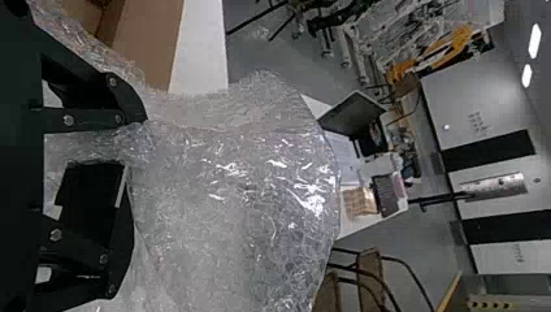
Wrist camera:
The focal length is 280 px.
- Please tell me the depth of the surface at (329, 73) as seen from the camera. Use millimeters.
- ~3487 millimeters
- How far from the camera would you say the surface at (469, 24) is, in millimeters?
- ~5135 millimeters
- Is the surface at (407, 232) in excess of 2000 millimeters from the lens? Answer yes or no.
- Yes
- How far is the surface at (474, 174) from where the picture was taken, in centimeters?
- ~863.5 centimeters
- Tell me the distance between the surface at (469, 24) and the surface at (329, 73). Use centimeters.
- ~359.5 centimeters
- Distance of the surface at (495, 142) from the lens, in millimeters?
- ~8348 millimeters
